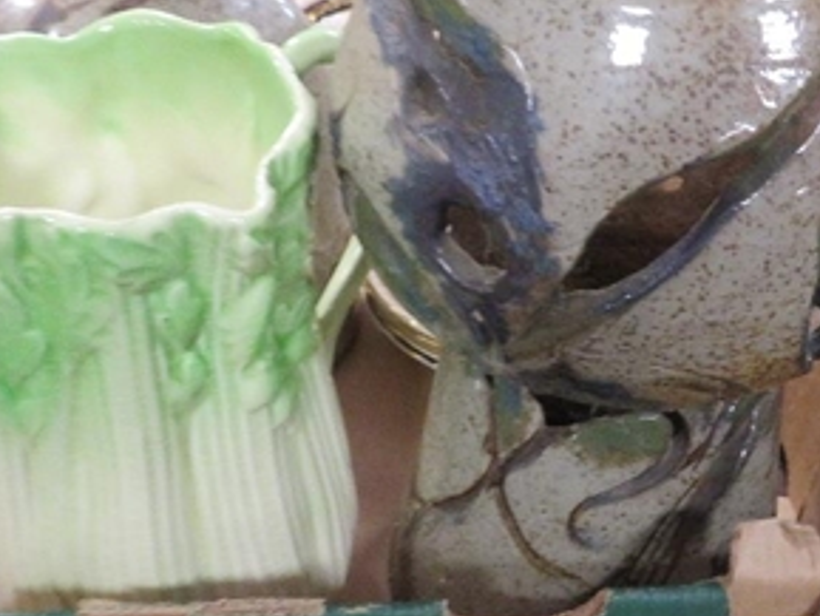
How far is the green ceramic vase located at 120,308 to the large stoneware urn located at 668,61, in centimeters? 19.1 cm.
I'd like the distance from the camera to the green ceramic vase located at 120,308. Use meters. 0.565 m.
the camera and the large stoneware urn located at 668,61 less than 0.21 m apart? No.
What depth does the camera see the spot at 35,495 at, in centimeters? 61.3 cm.
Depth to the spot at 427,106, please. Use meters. 0.543 m.
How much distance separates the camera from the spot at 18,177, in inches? 26.0 in.
